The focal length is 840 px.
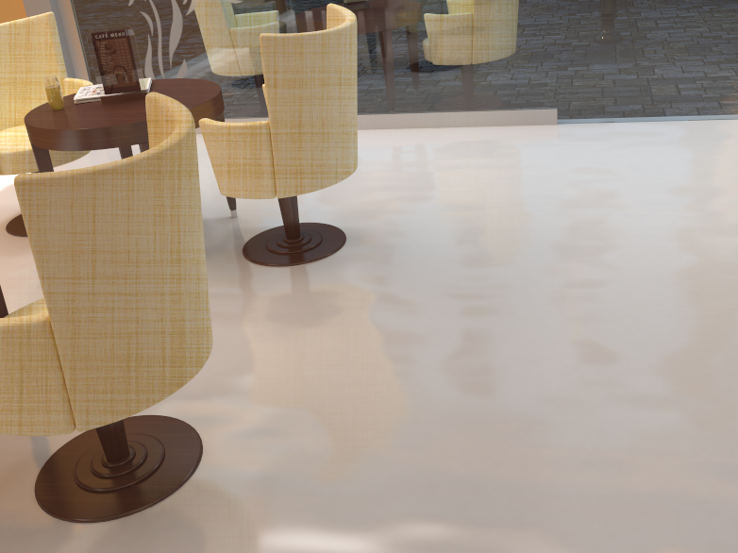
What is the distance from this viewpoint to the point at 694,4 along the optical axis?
4644 mm

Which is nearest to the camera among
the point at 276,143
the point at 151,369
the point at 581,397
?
the point at 151,369

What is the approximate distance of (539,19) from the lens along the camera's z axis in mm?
4891

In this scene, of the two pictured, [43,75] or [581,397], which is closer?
[581,397]

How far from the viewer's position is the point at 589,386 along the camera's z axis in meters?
2.60

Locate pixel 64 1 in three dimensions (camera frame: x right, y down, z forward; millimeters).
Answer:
(-2032, -1838, 5583)

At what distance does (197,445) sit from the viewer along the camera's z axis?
8.31ft

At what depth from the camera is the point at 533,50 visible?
4980mm

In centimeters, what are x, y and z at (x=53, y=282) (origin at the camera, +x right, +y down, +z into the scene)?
(-69, 1, 184)

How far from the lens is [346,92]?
3388 mm

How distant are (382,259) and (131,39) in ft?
4.87

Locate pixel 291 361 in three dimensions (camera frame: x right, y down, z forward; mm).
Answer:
(-270, 296, 2928)

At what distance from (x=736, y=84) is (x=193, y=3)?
11.1 ft

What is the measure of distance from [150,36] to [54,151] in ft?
5.71

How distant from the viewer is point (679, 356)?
106 inches

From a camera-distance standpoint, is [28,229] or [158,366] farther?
[158,366]

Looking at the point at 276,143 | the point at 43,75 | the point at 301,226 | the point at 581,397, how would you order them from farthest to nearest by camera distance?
the point at 43,75
the point at 301,226
the point at 276,143
the point at 581,397

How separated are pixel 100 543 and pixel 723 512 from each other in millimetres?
1580

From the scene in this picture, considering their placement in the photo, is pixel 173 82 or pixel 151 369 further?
pixel 173 82

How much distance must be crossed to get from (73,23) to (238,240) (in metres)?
2.65

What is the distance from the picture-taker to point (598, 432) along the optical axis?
239 cm

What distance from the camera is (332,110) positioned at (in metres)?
3.34

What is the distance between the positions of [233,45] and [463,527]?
4107 mm
